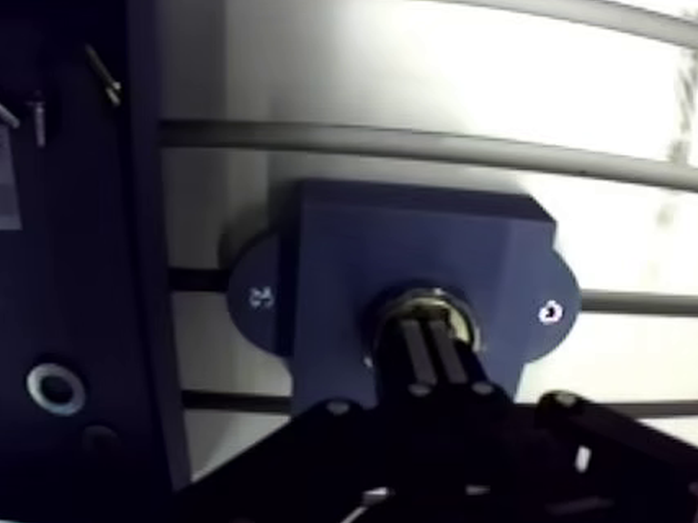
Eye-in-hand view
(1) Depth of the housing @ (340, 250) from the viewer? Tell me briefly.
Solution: It's about 17.6 centimeters away.
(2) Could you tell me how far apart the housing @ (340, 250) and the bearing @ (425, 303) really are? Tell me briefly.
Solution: Around 2.9 centimeters, point to point.
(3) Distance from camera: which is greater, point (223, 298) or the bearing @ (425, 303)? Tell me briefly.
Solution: It would be point (223, 298).
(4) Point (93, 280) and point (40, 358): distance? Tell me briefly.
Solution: Close to 4.2 centimeters.
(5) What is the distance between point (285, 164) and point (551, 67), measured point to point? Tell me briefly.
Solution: I'd say 8.8 centimeters.
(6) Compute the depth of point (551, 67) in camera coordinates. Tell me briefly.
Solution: The camera is 18.1 centimeters from point (551, 67).
